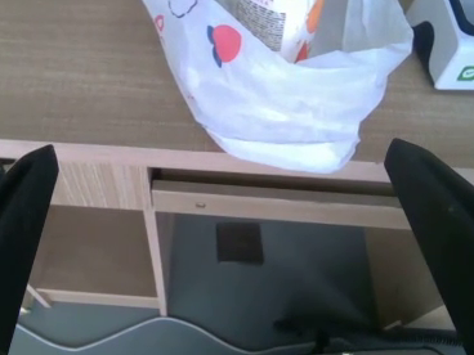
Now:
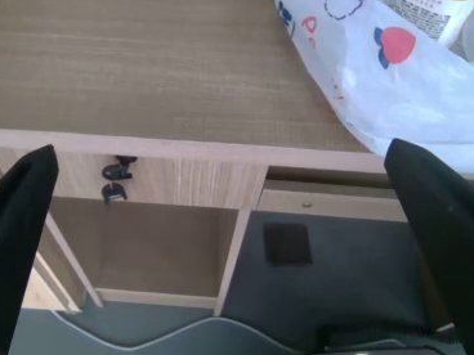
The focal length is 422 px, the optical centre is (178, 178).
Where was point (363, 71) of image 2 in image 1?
[203, 70]
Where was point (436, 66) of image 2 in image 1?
[260, 64]
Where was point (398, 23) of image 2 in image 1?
[227, 21]
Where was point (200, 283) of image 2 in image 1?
[142, 283]
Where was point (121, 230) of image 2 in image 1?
[67, 231]
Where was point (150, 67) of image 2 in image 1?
[27, 68]
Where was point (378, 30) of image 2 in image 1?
[210, 28]
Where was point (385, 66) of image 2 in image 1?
[219, 64]
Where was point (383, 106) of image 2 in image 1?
[223, 105]
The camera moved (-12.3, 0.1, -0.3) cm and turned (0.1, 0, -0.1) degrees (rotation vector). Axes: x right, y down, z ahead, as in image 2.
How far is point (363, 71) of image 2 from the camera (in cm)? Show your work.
Match in image 1: (203, 70)
Lens distortion: small
Without the rotation = (203, 70) rotated by (-0.1, 0, 0.1) degrees = (203, 71)
Disparity in x = 203 - 363 = -160 px
Pixels from centre = 203 - 178 = 25 px
Depth = (focal length * move right - pixels from centre * move ahead) / disparity = (422 * (-12.3) - 25 * (-0.3)) / (-160) = (-5190.6 - (-7.5)) / (-160) = -5183.1 / (-160) = 32.4 cm
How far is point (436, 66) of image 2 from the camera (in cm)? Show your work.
Match in image 1: (260, 64)
Lens distortion: small
Without the rotation = (260, 64) rotated by (-0.1, 0, 0.1) degrees = (260, 65)
Disparity in x = 260 - 436 = -176 px
Pixels from centre = 260 - 178 = 82 px
Depth = (focal length * move right - pixels from centre * move ahead) / disparity = (422 * (-12.3) - 82 * (-0.3)) / (-176) = (-5190.6 - (-24.6)) / (-176) = -5166 / (-176) = 29.4 cm
